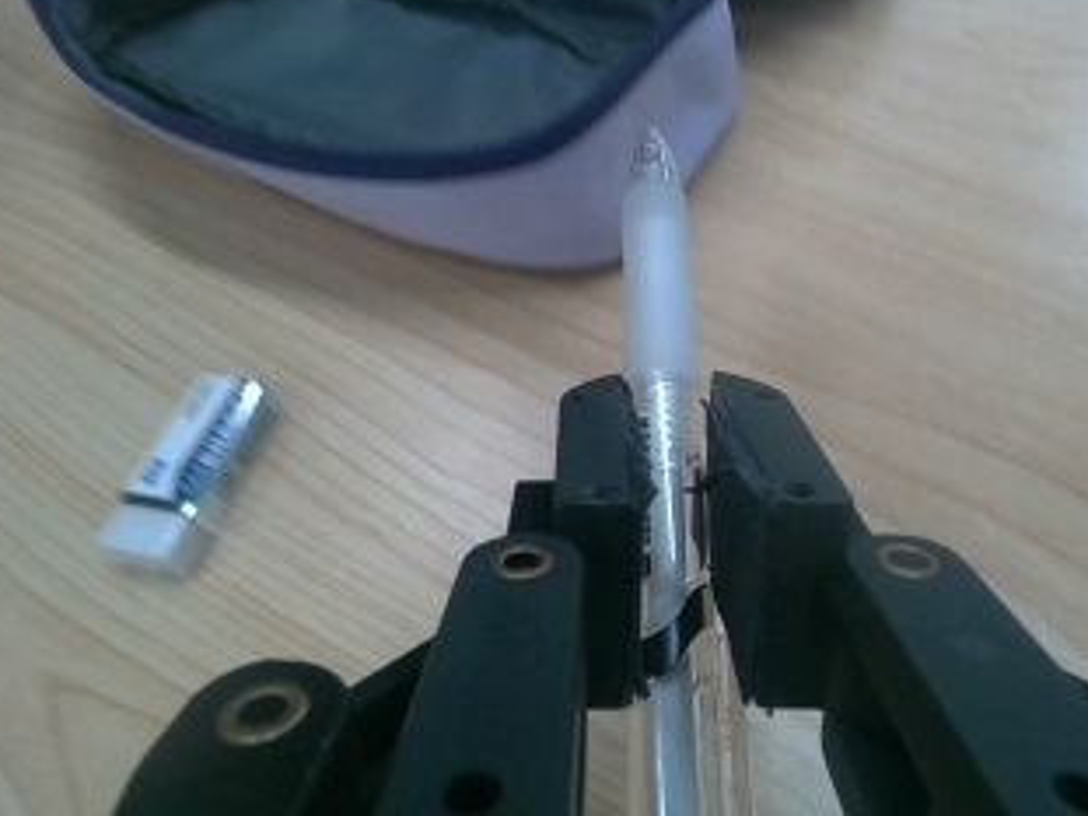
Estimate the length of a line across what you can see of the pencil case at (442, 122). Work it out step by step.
Physical span ~ 15.3 cm
Opposite edges: (145, 122), (725, 122)
Apparent span = 725 - 145 = 580 px
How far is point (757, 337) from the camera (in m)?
0.175
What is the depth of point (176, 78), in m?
0.247
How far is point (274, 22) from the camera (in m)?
0.272
